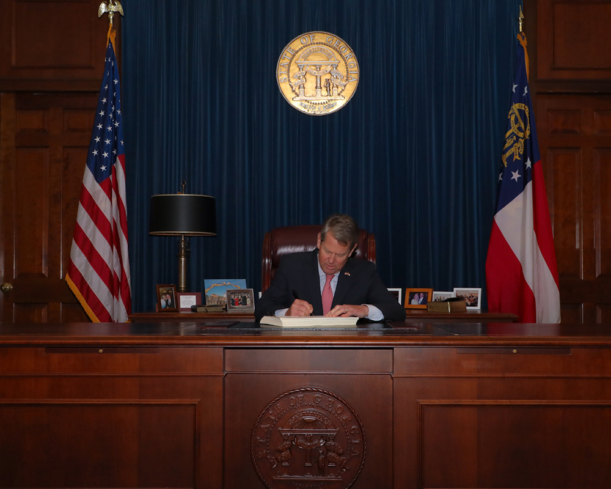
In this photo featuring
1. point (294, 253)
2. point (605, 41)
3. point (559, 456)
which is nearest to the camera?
point (559, 456)

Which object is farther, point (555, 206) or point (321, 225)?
point (555, 206)

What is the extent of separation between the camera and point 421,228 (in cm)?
394

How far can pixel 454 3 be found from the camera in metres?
3.96

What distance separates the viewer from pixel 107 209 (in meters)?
3.70

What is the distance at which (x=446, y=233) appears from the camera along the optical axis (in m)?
3.92

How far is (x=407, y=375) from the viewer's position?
1842 mm

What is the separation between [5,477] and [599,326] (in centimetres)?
240

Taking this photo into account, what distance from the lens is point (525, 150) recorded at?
370cm

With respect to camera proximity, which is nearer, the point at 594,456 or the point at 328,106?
the point at 594,456

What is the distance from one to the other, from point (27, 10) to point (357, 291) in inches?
125

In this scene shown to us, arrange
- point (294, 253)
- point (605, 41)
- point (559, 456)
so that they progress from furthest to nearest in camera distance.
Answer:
1. point (605, 41)
2. point (294, 253)
3. point (559, 456)

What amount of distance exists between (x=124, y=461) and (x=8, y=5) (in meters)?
3.54

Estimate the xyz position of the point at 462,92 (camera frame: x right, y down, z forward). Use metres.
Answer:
(1.15, -1.12, 3.93)

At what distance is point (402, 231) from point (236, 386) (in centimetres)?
235

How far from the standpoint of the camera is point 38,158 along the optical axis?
391 centimetres

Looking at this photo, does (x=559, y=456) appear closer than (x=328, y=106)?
Yes

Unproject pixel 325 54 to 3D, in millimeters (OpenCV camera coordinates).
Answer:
(147, -1408, 3943)

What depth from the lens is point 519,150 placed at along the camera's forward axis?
3.67 meters

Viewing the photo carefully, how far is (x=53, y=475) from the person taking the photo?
1815 mm

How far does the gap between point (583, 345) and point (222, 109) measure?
2980 mm

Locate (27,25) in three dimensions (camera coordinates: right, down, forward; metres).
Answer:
(-2.01, -1.58, 3.85)

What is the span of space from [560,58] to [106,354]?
360cm
